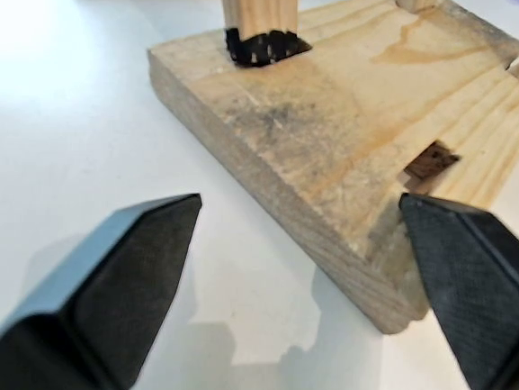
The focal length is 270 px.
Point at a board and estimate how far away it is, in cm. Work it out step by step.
Position in the image: (322, 130)
Edges: (200, 35), (484, 206)
Apparent size = √((484 - 200)² + (206 - 35)²) = 332 px
Physical size ≈ 15.8 cm
Depth = focal length × physical size / apparent size = 270 × 15.8 / 332 = 12.8 cm
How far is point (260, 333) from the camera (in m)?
0.10
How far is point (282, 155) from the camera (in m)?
0.11
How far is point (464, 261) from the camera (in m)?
0.07
